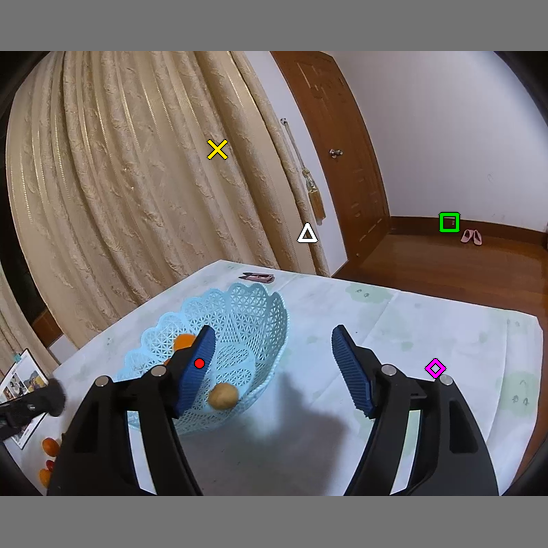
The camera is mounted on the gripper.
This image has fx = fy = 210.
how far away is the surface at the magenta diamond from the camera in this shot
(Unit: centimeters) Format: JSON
{"answer_cm": 12.3}
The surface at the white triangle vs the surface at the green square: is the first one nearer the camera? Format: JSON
{"answer": true}
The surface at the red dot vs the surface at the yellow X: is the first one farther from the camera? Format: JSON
{"answer": false}
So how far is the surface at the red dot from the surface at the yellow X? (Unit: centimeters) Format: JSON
{"answer_cm": 83.6}
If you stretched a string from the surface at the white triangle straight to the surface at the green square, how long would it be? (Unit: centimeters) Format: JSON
{"answer_cm": 171.0}
